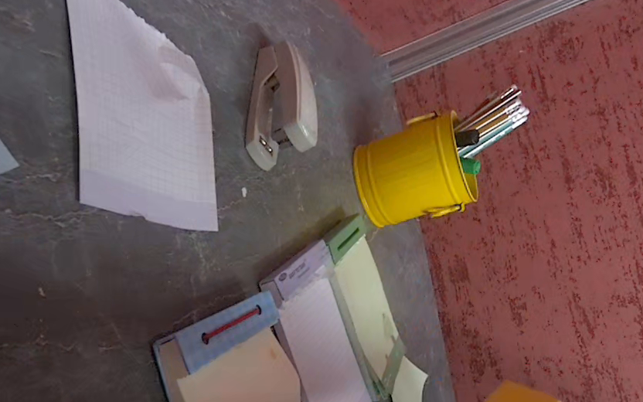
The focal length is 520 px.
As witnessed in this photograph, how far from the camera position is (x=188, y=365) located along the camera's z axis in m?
0.251

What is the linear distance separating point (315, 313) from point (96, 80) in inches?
8.49

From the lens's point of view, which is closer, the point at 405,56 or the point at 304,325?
the point at 304,325

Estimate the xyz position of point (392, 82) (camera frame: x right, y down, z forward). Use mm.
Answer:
(117, -171, 838)

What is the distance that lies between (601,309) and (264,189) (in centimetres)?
55.3

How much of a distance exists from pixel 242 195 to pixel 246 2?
0.562 ft

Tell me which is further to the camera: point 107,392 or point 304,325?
point 304,325

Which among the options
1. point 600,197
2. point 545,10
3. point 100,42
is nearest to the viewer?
point 100,42

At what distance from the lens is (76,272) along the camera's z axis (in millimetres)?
238

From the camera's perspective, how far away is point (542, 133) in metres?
0.779

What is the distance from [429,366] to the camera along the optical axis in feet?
2.112

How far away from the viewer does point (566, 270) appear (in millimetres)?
729

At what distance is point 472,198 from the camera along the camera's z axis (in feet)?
1.796

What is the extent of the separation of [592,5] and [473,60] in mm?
184

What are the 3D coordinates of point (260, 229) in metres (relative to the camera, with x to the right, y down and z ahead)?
(-0.042, 0.021, 0.382)

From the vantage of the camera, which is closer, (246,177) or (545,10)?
(246,177)

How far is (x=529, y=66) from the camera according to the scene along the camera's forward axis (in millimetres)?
806

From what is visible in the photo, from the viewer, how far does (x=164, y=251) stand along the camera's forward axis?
11.35 inches

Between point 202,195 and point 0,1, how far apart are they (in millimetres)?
126

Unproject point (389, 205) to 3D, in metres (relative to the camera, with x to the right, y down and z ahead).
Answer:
(0.078, 0.006, 0.572)

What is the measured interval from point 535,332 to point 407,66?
448 mm

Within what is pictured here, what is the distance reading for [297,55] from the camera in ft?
1.424

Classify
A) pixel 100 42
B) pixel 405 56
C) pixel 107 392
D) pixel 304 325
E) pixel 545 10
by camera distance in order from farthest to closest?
pixel 405 56
pixel 545 10
pixel 304 325
pixel 100 42
pixel 107 392
